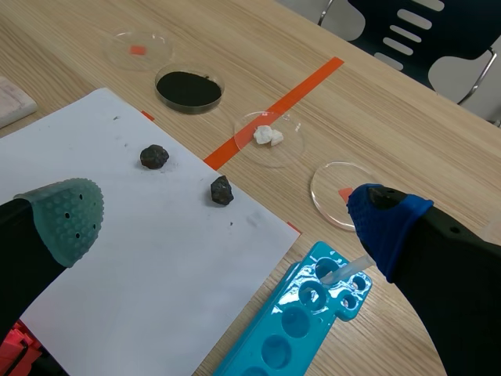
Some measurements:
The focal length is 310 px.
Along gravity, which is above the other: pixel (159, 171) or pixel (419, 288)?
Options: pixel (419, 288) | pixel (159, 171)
pixel (419, 288)
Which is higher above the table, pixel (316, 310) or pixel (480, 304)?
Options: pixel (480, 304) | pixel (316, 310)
pixel (480, 304)
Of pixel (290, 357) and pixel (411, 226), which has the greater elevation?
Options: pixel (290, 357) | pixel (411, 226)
pixel (411, 226)
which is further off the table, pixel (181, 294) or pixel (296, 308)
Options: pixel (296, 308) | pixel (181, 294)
pixel (296, 308)
